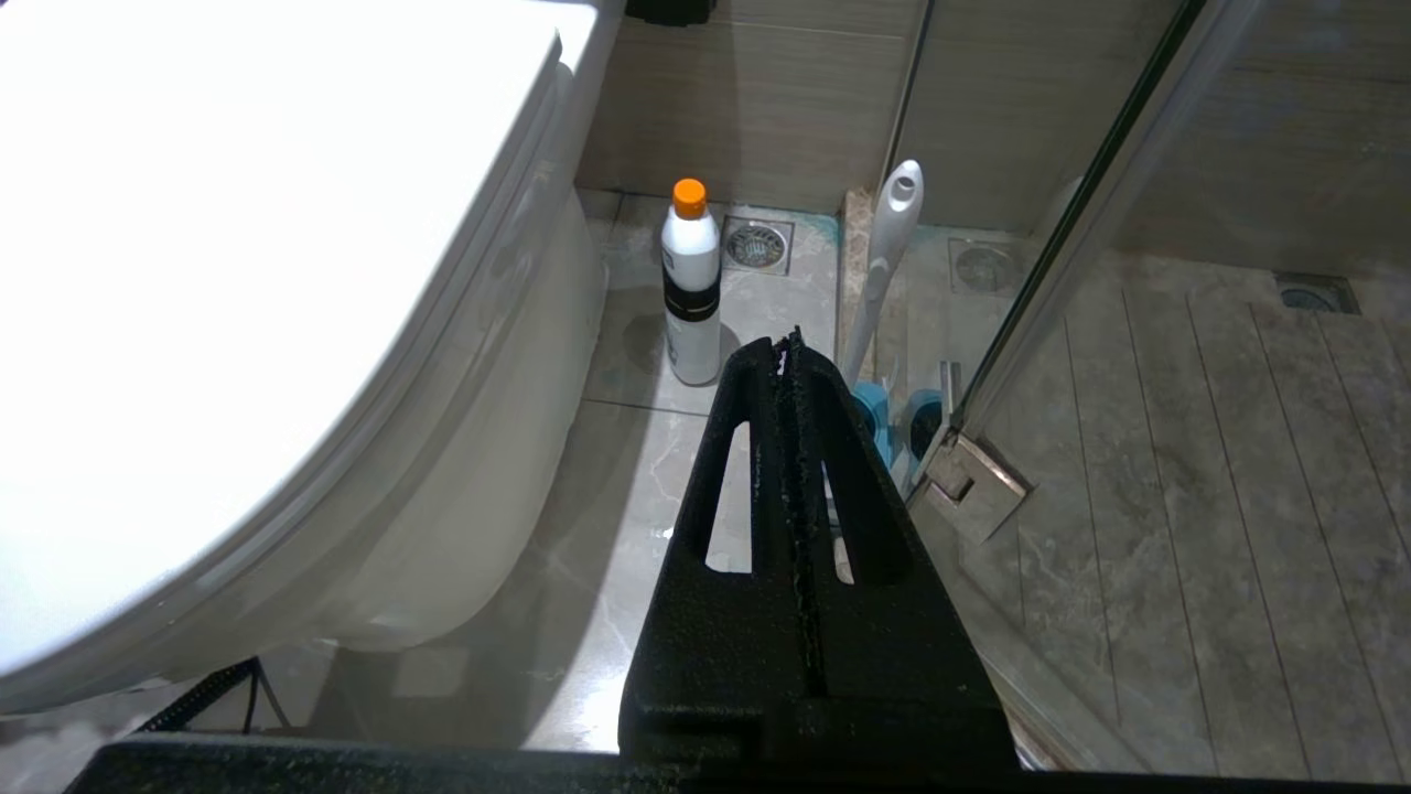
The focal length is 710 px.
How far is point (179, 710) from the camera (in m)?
0.690
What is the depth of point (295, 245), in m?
0.413
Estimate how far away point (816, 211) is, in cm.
105.1
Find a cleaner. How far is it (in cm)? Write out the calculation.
Pixel: (691, 283)
Opposite edges: (662, 284), (721, 281)
Span in the image = sqrt((721 - 662)^2 + (284 - 281)^2) = 59 px
Physical span: about 6.2 cm
Depth = focal length * physical span / span in the image = 710 * 6.2 / 59 = 74.6 cm
